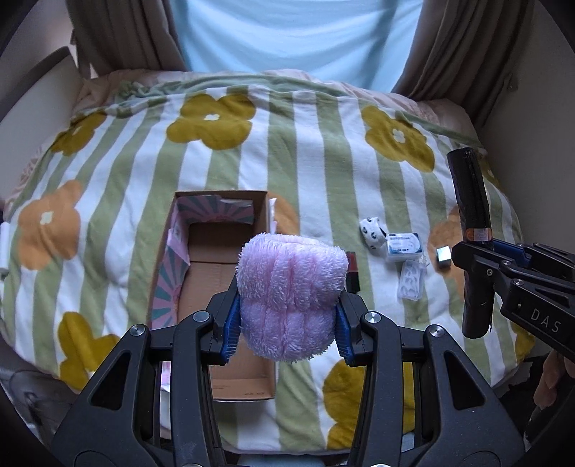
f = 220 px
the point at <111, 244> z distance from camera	0.39 metres
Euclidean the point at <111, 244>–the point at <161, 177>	0.21 metres
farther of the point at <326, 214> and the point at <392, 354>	the point at <326, 214>
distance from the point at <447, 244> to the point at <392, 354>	0.61 metres
